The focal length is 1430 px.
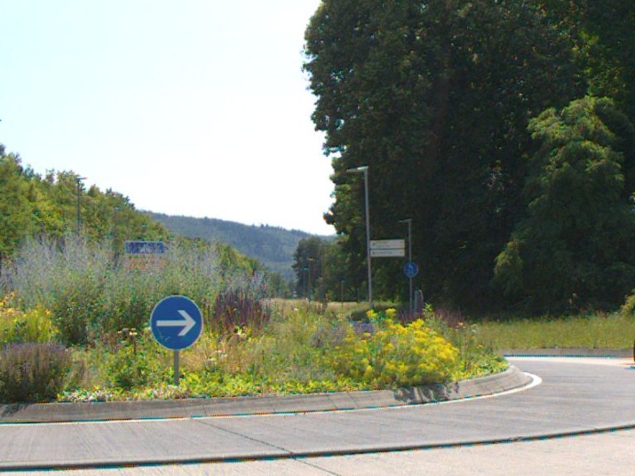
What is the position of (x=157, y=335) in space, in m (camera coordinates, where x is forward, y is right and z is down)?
(16.15, -1.80, 1.05)

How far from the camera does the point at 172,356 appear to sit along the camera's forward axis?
59.2 feet

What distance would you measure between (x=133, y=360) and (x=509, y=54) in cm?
4735

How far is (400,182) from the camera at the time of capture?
209 feet

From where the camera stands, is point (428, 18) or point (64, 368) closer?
point (64, 368)

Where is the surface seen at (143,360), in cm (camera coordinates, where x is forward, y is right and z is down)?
(1600, -194, 130)

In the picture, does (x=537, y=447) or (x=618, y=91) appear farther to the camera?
(x=618, y=91)

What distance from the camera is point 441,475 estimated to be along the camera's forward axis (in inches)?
430

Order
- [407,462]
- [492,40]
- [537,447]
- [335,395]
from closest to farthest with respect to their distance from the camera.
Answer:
[407,462], [537,447], [335,395], [492,40]

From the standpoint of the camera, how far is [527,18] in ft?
205

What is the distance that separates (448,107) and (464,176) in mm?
3093

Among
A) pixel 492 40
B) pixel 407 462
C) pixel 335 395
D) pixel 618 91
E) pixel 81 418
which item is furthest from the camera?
pixel 618 91

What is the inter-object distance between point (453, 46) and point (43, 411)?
168ft

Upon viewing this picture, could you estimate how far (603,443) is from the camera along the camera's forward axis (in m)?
12.9

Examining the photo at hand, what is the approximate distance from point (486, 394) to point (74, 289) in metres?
5.71

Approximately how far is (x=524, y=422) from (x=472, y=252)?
4887 cm

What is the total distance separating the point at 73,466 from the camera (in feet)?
37.6

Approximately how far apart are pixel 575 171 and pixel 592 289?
14.6 ft

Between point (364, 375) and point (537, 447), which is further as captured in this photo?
point (364, 375)

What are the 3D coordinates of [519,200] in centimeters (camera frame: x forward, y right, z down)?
(6423, 906, -160)

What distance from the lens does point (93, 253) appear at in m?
19.4

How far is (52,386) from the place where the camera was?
14.9m

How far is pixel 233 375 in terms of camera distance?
1648cm
